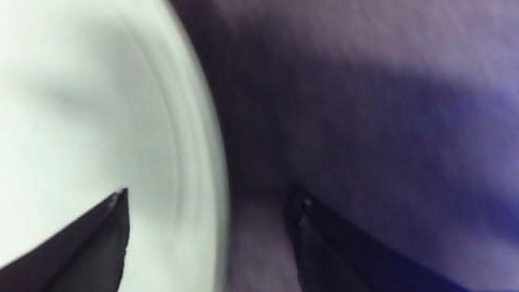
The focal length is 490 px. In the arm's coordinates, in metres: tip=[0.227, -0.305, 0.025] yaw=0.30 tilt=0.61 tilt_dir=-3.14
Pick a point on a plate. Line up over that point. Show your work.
Plate: pixel (20, 93)
Going straight down, the gripper lands at: (221, 196)
Offset right in the image ≈ -0.081 m
Offset up in the image ≈ 0.024 m
Image right, in the arm's axes = (cos(yaw), sin(yaw)) = (cos(0.30), sin(0.30)) = (0.955, 0.296)
Image up, in the arm's axes = (-sin(yaw), cos(yaw)) = (-0.296, 0.955)
Move = offset right * image right + offset up * image up = -0.081 * (0.955, 0.296) + 0.024 * (-0.296, 0.955) = (-0.084, -0.001) m
New position = tip + move = (0.227, -0.305) + (-0.084, -0.001) = (0.143, -0.306) m
Length of the move = sqrt((-0.084)^2 + (-0.001)^2) = 0.084 m
Lined up to begin with (within 0.02 m)? 0.084 >= 0.02, so no
